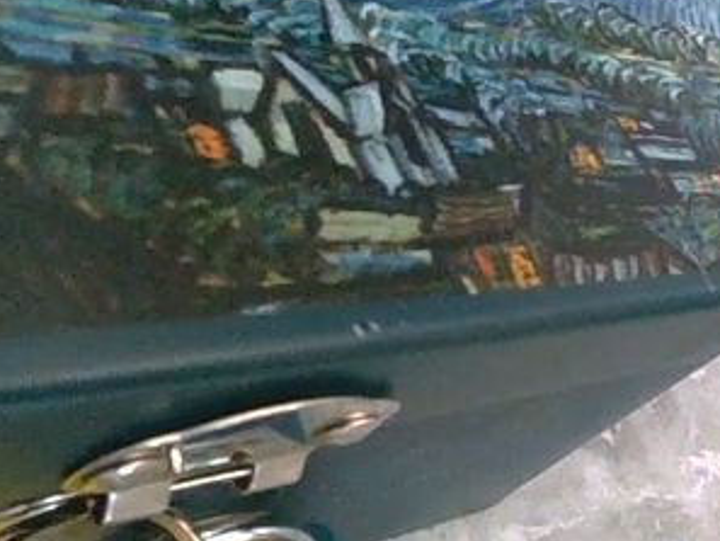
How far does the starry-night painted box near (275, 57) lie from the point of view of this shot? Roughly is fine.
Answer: Approx. 3 in
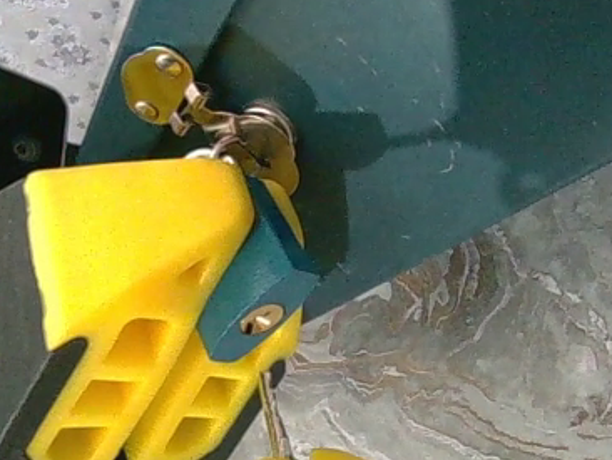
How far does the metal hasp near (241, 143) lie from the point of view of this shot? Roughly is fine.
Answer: Approx. 5 in
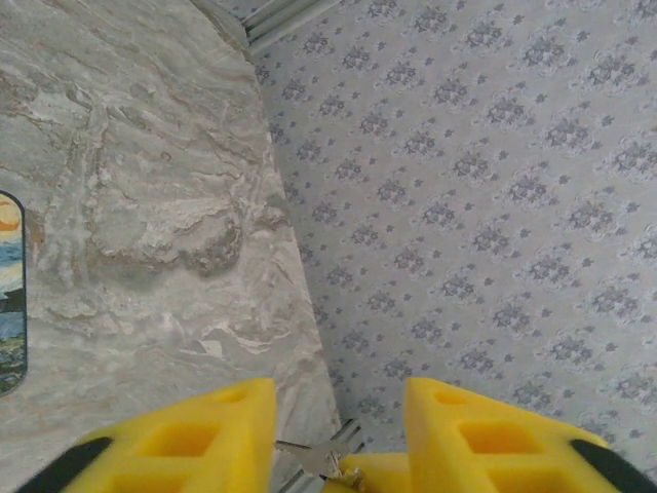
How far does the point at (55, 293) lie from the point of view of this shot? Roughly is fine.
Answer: Approx. 13 in
